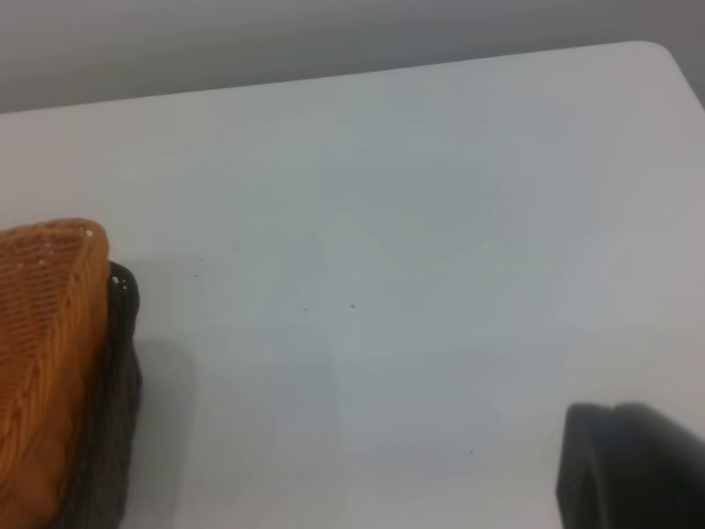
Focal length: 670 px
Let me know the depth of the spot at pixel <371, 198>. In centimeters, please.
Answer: 42.0 centimeters
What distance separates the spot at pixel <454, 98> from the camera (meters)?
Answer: 0.478 meters
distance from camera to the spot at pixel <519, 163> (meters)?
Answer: 0.428 meters
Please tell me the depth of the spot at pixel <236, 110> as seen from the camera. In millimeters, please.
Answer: 490 millimeters
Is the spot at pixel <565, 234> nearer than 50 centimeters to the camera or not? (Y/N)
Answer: Y
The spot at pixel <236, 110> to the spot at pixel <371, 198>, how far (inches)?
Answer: 5.5 inches
